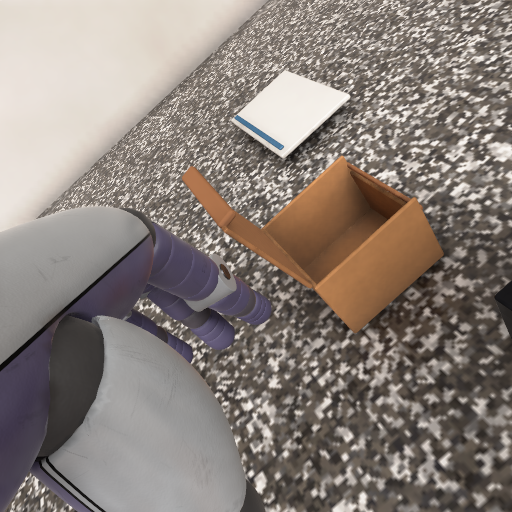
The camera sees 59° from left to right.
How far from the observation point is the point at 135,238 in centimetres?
11.6

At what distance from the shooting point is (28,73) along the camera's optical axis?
27.04 inches

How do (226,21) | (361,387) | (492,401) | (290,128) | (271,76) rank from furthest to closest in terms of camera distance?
(226,21)
(271,76)
(290,128)
(361,387)
(492,401)

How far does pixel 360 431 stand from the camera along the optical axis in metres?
0.267

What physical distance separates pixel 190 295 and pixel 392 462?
0.528 ft

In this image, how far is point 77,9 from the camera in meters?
0.672

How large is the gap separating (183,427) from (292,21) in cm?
69.6

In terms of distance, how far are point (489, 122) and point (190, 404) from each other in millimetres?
349

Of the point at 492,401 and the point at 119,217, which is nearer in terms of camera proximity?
the point at 119,217

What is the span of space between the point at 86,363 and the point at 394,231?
0.744ft

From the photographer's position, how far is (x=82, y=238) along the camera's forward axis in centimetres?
9.9

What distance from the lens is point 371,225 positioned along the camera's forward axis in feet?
1.150

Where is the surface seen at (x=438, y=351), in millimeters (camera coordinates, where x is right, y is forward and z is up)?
(108, 269, -56)

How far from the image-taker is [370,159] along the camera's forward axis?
399 millimetres

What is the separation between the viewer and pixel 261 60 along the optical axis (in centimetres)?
64.8

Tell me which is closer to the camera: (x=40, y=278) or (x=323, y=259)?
(x=40, y=278)

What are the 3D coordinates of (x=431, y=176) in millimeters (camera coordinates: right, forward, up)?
(134, 349, 61)

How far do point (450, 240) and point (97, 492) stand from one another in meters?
0.284

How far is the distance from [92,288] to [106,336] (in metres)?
0.013

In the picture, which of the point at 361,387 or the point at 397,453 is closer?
the point at 397,453

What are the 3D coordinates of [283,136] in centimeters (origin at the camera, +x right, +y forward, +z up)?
(2.8, 46.7, 12.2)

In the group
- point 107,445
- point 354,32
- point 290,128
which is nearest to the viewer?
point 107,445

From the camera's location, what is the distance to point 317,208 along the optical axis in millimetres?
339
